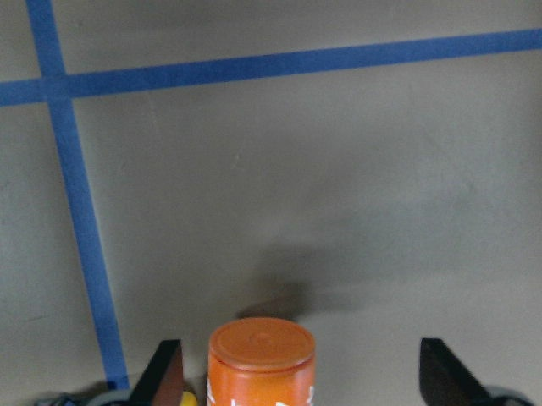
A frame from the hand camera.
Tell me the sideways offset of the orange cylinder relative to the end effector. left by 0.7 inches
How far away does the orange cylinder sit from the point where this was shot? ~6.4 inches
vertical offset of the orange cylinder from the tool axis in the end effector's frame? down by 0.2 inches
